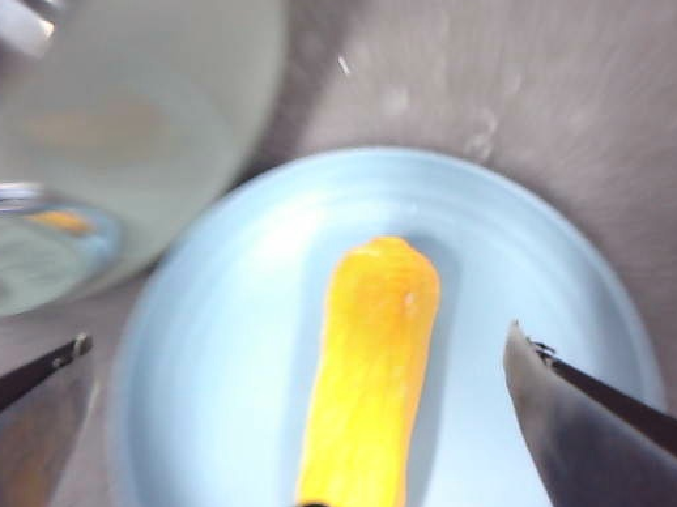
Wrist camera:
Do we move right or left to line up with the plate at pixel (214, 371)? Left, that's it.
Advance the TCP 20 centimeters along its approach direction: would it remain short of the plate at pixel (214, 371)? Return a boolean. False
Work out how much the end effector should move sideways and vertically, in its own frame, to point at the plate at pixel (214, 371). It's 4.0 centimeters to the left and 7.6 centimeters down in the gripper's frame.
